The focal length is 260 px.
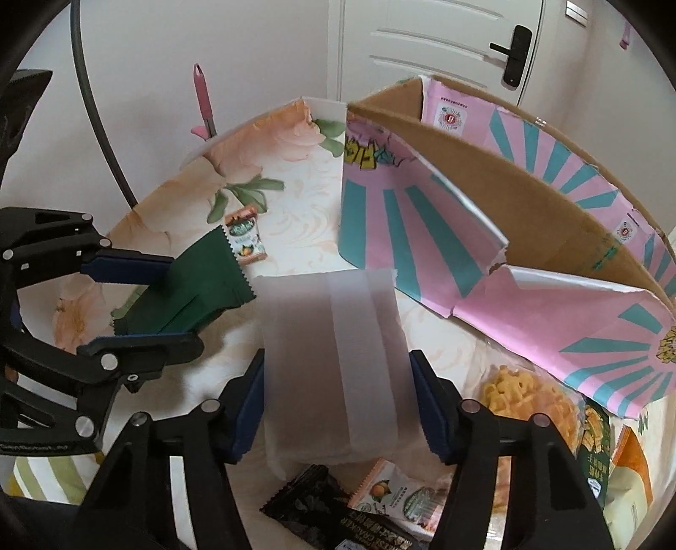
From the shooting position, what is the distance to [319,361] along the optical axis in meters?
0.10

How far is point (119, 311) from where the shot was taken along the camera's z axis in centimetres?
14.1

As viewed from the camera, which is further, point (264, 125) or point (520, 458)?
point (264, 125)

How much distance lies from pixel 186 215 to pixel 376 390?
0.21m

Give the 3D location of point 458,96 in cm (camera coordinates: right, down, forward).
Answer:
(10.9, -17.4, 16.8)

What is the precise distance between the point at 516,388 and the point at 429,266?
0.08 metres

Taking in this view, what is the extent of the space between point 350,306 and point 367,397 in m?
0.04

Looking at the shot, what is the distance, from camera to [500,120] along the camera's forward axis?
161mm

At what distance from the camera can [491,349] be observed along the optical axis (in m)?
0.14

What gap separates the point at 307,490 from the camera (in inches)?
3.68

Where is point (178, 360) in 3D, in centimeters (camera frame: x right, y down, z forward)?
(-7.4, 3.3, 10.0)

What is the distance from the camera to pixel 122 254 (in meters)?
0.10

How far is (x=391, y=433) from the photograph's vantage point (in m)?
0.08

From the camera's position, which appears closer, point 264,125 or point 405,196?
point 405,196

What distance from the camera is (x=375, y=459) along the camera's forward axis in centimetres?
10.4

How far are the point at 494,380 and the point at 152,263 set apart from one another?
19.8 centimetres

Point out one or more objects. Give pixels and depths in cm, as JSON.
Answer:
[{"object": "frosted white packet", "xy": [333, 351], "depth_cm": 9.6}]
